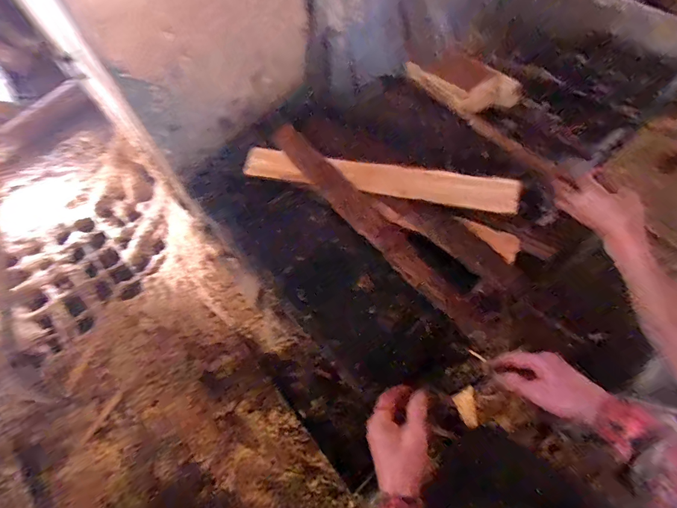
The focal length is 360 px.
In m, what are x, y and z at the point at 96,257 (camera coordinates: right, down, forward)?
(-1.135, 0.016, 1.671)

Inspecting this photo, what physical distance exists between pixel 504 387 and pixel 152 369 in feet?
4.497

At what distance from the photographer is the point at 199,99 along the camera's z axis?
2.071ft

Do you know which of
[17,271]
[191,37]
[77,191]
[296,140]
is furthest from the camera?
[77,191]

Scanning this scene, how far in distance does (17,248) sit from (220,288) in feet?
3.533

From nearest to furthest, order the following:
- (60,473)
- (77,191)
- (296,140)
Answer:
(296,140)
(60,473)
(77,191)

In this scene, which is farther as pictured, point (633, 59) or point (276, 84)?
point (633, 59)

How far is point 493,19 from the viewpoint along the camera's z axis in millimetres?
1108

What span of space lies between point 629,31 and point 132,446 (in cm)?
198.7

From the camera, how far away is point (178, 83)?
589mm

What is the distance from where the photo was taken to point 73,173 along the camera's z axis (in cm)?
197.2

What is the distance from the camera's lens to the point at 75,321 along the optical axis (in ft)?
4.985

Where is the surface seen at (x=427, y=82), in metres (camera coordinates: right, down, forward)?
(0.182, -0.349, 0.724)

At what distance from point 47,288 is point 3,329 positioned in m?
0.301

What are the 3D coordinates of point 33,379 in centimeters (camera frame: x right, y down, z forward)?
(-111.4, 45.9, 130.0)

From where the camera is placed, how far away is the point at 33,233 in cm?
169.9

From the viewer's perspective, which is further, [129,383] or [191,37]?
[129,383]

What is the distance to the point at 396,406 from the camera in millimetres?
461

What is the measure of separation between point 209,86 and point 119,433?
1.313 m

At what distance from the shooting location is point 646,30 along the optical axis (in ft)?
2.834

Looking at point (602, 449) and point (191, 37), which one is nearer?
point (602, 449)

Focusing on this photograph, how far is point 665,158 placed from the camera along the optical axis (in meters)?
0.651

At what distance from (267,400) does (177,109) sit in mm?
1084
